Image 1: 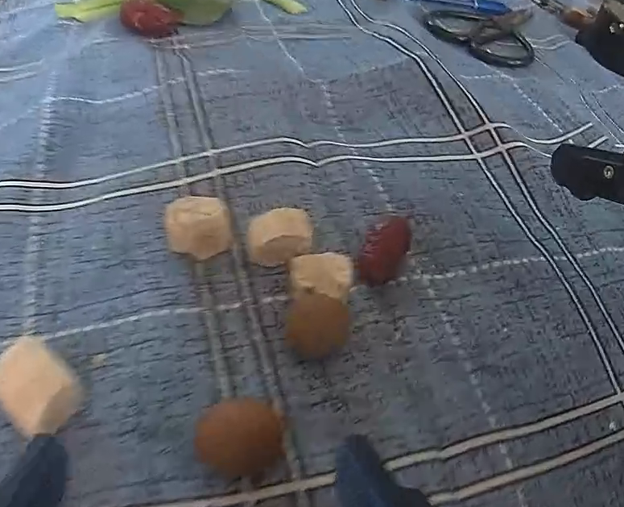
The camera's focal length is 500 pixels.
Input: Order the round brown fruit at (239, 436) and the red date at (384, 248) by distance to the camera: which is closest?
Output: The round brown fruit is nearer the lens.
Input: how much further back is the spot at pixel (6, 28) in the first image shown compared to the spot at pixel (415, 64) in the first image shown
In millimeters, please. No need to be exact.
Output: Approximately 58 mm.
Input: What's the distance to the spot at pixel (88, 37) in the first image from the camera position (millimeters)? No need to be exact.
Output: Roughly 318 mm.
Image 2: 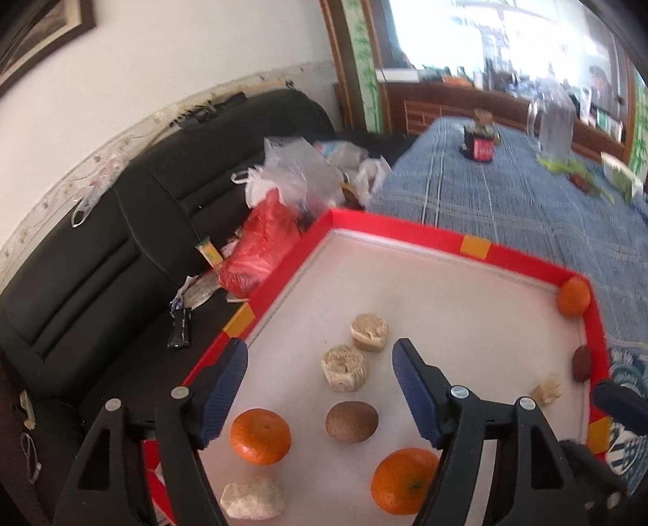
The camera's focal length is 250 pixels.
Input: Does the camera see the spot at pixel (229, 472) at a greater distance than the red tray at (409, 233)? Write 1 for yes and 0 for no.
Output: 0
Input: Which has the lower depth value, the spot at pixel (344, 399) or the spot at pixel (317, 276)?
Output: Should be the spot at pixel (344, 399).
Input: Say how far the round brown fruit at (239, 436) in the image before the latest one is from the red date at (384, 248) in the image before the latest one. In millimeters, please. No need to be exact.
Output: About 93 mm, straight-line.
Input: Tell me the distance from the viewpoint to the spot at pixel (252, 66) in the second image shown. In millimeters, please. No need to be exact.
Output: Somewhere near 959 mm.
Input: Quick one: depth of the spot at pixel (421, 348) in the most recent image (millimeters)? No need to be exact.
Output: That's 146 mm.
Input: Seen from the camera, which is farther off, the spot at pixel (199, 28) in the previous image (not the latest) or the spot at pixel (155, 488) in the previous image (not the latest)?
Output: The spot at pixel (199, 28) in the previous image (not the latest) is the more distant one.
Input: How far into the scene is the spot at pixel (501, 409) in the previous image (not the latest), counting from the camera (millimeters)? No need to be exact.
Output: I'd say 160 mm.
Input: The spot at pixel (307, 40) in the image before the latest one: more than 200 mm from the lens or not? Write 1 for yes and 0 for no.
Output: 1
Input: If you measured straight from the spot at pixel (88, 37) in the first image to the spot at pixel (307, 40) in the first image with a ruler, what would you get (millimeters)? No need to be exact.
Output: It comes to 159 mm.
